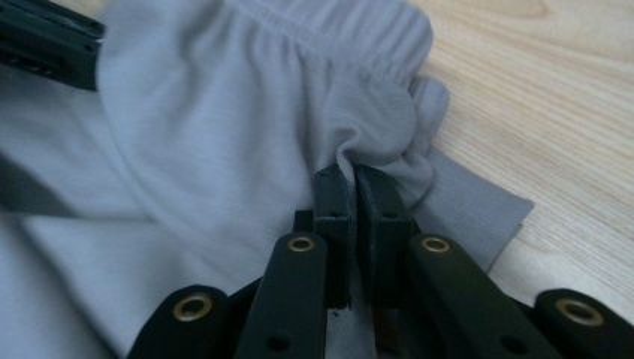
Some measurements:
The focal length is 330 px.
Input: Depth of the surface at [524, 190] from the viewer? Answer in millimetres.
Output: Approximately 116 mm.
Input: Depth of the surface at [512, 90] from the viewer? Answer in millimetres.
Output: Approximately 130 mm.
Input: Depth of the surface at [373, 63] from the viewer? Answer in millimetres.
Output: Approximately 122 mm.
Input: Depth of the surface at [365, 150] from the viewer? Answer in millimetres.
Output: Approximately 98 mm.
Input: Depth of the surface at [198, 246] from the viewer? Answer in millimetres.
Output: Approximately 101 mm.
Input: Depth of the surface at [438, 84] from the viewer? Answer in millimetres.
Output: Approximately 118 mm.
